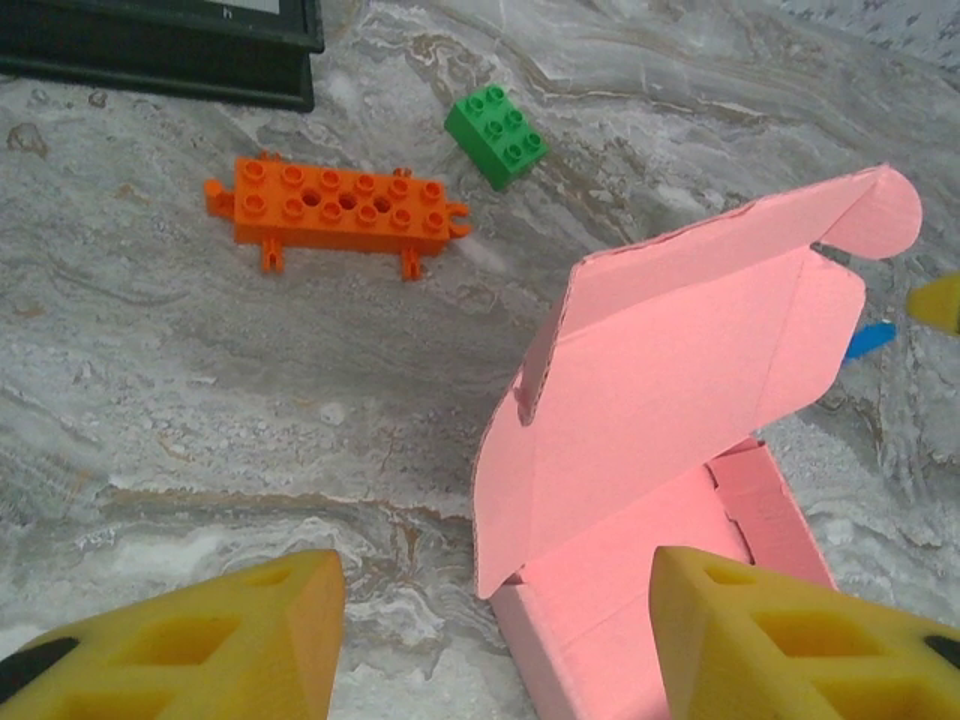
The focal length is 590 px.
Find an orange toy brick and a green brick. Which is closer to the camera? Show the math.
Orange toy brick: pixel (281, 206), depth ~ 25.5 cm
Green brick: pixel (485, 123), depth ~ 31.3 cm
Compare the depths: 25.5 < 31.3
Closer: orange toy brick
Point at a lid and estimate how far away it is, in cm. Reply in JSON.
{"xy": [684, 338], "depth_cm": 21.4}
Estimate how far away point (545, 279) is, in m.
0.32
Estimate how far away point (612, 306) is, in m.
0.18
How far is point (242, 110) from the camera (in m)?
0.28
